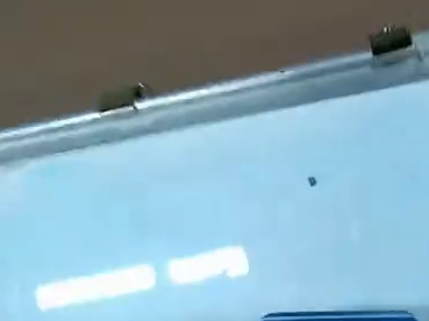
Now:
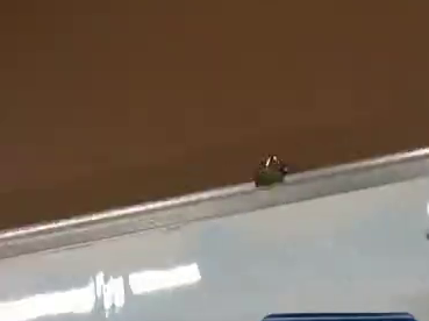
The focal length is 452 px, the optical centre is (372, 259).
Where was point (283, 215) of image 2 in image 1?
[138, 151]
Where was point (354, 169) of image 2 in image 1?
[222, 91]
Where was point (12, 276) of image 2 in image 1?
out of view
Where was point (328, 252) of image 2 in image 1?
[189, 199]
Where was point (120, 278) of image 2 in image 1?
out of view
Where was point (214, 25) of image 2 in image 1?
out of view
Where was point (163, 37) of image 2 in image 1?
out of view
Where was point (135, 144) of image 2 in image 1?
out of view
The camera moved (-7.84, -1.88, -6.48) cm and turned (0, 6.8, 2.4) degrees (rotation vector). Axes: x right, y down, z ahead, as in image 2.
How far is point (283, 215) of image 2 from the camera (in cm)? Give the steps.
Match in image 1: (138, 151)
Lens distortion: small
Without the rotation = (138, 151) rotated by (0, -6.8, -2.4) degrees = (60, 155)
Disparity in x = 60 - 283 = -223 px
Pixels from centre = 60 - 372 = -312 px
Depth = (focal length * move right - pixels from centre * move ahead) / disparity = (452 * (-7.84) - (-312) * (-6.48)) / (-223) = (-3543.68 - 2021.76) / (-223) = -5565.44 / (-223) = 25.0 cm
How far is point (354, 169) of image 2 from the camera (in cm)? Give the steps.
Match in image 1: (222, 91)
Lens distortion: small
Without the rotation = (222, 91) rotated by (0, -6.8, -2.4) degrees = (152, 91)
Disparity in x = 152 - 354 = -202 px
Pixels from centre = 152 - 372 = -220 px
Depth = (focal length * move right - pixels from centre * move ahead) / disparity = (452 * (-7.84) - (-220) * (-6.48)) / (-202) = (-3543.68 - 1425.6) / (-202) = -4969.28 / (-202) = 24.6 cm
